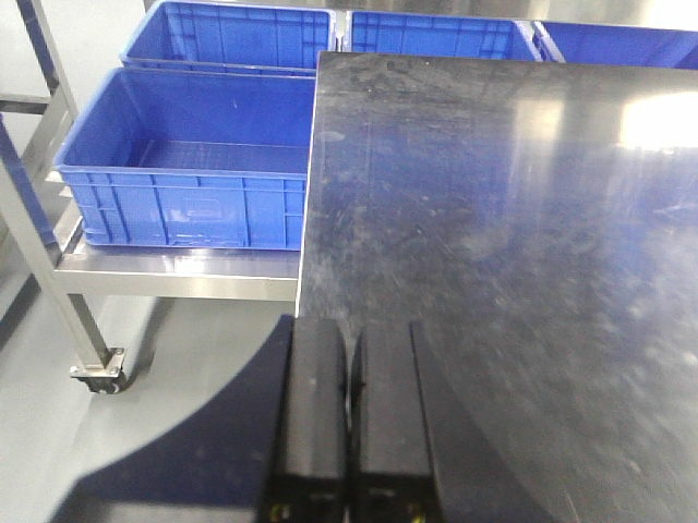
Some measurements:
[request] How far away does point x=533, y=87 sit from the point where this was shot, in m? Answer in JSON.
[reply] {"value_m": 0.568}
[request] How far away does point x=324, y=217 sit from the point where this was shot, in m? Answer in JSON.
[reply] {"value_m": 0.411}
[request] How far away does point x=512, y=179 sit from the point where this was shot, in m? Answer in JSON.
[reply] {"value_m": 0.454}
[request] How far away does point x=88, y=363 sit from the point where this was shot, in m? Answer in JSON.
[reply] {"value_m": 1.097}
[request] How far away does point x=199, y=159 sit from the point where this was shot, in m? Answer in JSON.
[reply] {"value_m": 1.133}
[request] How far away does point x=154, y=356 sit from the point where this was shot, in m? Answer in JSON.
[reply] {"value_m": 1.271}
